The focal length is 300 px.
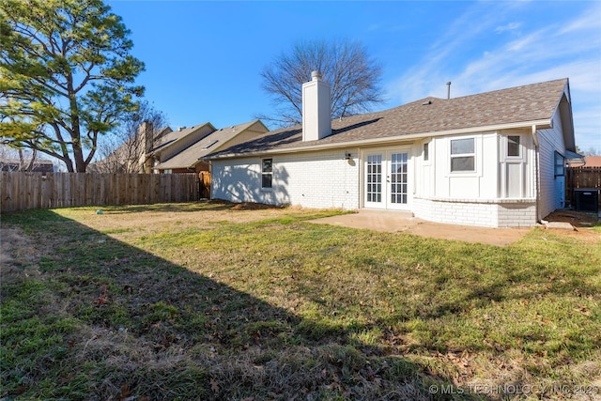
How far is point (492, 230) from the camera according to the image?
713 cm

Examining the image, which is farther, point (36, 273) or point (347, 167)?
point (347, 167)

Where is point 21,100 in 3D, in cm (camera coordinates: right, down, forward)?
(-1228, -442, 1321)

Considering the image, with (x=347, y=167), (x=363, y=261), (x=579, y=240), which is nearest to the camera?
(x=363, y=261)

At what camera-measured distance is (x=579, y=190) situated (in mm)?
11484

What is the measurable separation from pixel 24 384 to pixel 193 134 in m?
28.9

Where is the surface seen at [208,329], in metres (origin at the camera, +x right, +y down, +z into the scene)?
(-0.84, 1.17, 2.73)

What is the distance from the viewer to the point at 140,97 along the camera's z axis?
15.8 metres

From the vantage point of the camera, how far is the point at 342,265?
4.49 metres

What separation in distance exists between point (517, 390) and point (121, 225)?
8971mm

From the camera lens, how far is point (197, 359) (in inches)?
86.7

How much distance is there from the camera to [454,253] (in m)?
5.01

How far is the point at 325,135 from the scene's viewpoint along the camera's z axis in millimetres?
12758

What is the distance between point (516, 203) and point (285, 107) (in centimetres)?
2219

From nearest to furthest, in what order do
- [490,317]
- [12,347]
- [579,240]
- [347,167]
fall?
1. [12,347]
2. [490,317]
3. [579,240]
4. [347,167]

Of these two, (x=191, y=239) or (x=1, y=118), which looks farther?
(x=1, y=118)

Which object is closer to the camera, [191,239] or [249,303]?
[249,303]

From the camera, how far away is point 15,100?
12.9 m

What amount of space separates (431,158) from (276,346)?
759 centimetres

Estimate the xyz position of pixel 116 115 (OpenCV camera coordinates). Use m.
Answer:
(-9.22, -4.25, 15.09)

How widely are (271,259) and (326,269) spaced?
0.97 metres

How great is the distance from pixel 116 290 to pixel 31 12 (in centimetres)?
1520

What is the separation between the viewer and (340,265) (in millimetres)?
4496
